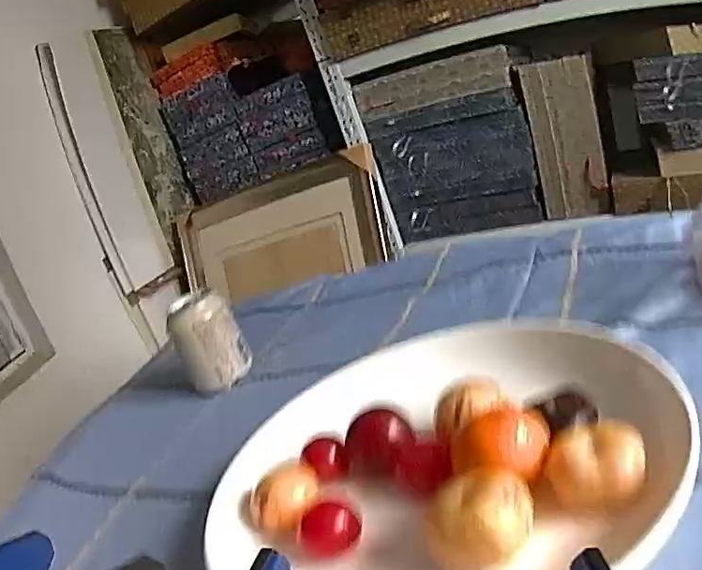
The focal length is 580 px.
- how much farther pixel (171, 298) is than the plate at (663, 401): 1495 mm
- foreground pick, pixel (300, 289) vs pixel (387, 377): Pixel (387, 377)
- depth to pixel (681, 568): 189 mm
